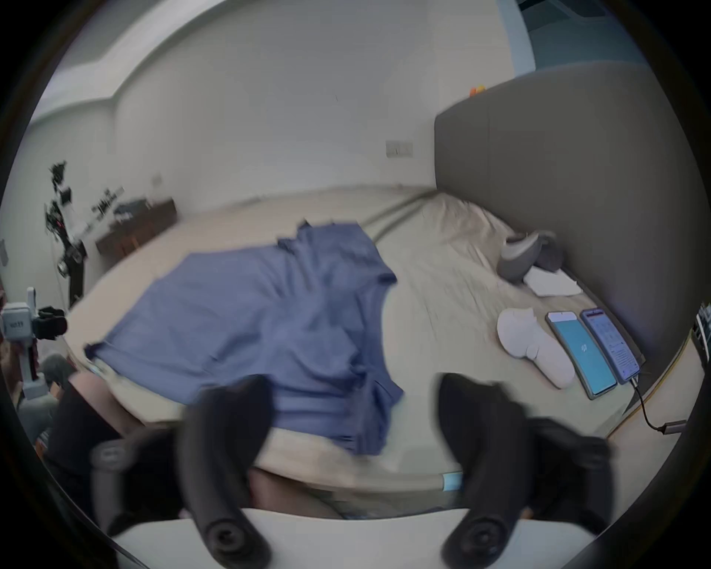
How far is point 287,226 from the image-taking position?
72.1 cm

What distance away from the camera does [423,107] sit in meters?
0.993

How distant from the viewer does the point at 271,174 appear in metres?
1.308

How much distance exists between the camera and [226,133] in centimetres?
110.3

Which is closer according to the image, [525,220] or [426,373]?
[426,373]

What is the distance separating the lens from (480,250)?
42.9cm

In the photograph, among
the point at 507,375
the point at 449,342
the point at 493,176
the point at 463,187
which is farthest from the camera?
the point at 463,187

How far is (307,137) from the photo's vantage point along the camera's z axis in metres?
1.164

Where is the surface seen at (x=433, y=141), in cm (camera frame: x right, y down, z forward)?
(51.7, -95.2, 112.2)

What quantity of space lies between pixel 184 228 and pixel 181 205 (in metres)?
0.577

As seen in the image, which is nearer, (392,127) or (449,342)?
(449,342)

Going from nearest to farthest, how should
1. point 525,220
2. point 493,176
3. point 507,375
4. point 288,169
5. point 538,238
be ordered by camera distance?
point 507,375
point 538,238
point 525,220
point 493,176
point 288,169

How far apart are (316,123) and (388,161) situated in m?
0.551

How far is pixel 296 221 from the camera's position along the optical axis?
29.71 inches

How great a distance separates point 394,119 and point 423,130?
205 millimetres

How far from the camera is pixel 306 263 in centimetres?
39.6

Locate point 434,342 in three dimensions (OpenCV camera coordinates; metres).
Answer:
(0.100, 0.073, 0.248)

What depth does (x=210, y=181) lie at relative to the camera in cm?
131.3

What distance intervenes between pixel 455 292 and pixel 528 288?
0.506 ft

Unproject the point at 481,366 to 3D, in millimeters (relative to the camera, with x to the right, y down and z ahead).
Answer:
(148, 96, 206)

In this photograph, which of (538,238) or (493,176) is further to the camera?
(493,176)

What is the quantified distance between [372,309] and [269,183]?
1.460 m

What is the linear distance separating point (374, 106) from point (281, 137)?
0.657 metres
